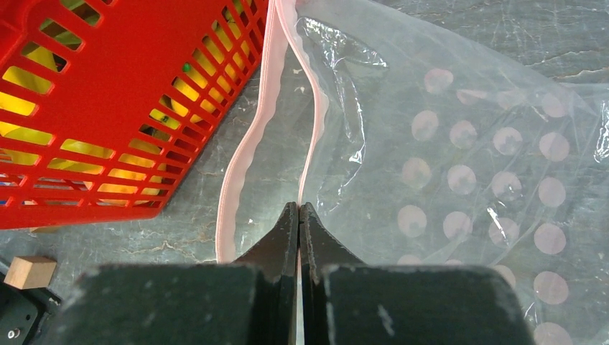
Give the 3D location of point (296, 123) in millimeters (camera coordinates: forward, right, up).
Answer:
(345, -7, 56)

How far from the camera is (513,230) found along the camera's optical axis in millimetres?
272

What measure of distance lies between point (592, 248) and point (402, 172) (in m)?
0.164

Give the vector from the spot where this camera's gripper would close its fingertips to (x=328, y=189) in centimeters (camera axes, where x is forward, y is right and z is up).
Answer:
(16.8, 2.8, 0.1)

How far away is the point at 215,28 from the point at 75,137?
149 millimetres

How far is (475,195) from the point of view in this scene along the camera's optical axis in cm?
28.5

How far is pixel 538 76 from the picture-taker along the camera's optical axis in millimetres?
297

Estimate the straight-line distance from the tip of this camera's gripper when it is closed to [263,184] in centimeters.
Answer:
19.3

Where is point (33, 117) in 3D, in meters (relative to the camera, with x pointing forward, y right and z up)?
(0.177, -0.155, 0.032)

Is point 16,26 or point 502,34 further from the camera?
point 502,34

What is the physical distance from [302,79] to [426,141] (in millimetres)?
152

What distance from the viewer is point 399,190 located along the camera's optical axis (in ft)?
0.996

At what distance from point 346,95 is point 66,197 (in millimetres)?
267

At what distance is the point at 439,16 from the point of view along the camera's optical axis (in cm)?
33.5

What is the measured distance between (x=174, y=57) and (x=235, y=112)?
12.5cm

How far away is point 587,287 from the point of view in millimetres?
252

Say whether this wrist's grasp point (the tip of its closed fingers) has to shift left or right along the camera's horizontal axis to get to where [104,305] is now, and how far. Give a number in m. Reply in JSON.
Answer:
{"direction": "left", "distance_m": 0.019}

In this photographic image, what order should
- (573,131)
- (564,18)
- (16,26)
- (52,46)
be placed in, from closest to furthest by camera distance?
1. (16,26)
2. (52,46)
3. (573,131)
4. (564,18)

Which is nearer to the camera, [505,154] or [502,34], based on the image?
[505,154]

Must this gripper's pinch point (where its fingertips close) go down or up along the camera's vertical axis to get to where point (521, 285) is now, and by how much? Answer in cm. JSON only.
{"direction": "down", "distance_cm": 7.9}

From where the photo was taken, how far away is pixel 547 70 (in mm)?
297

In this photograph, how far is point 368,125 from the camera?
12.60 inches

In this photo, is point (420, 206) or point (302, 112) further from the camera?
point (302, 112)

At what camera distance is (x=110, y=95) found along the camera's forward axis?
0.213 meters

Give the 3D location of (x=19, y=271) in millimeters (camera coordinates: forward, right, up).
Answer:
(349, -321, -111)

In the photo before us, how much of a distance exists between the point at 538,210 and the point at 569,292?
6.9 centimetres

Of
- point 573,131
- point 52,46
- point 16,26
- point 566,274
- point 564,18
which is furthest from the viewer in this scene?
point 564,18
